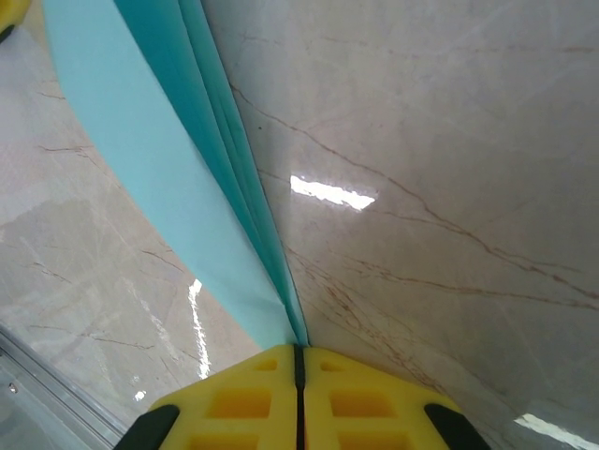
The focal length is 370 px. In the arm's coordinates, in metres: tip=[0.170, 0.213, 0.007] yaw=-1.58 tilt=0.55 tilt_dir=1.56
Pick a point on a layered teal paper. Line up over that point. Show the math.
Layered teal paper: pixel (142, 77)
Where the gripper would land: (303, 361)
Gap right in the picture ≈ -0.035 m
Gap up in the picture ≈ 0.068 m
Picture right, in the arm's axes = (cos(yaw), sin(yaw)) = (cos(-1.58), sin(-1.58)) = (-0.009, -1.000)
Picture up, in the arm's axes = (-sin(yaw), cos(yaw)) = (1.000, -0.009)
Move = gap right × picture right + gap up × picture up = -0.035 × (-0.009, -1.000) + 0.068 × (1.000, -0.009) = (0.068, 0.034) m
Target = tip + move = (0.170, 0.213) + (0.068, 0.034) = (0.238, 0.247) m
Distance to move = √(0.068² + 0.034²) = 0.076 m
Lined up already (within 0.02 m)? 0.076 ≥ 0.02, so no
